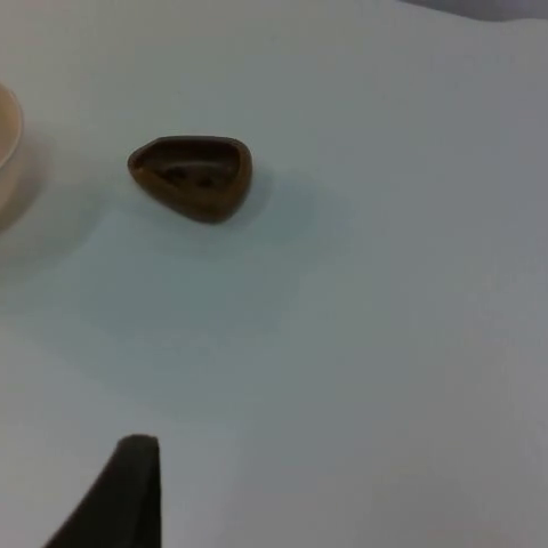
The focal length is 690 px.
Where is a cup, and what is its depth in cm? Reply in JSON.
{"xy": [193, 176], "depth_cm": 51.6}
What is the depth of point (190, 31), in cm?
64.6
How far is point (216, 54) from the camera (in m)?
0.624
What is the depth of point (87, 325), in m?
0.456
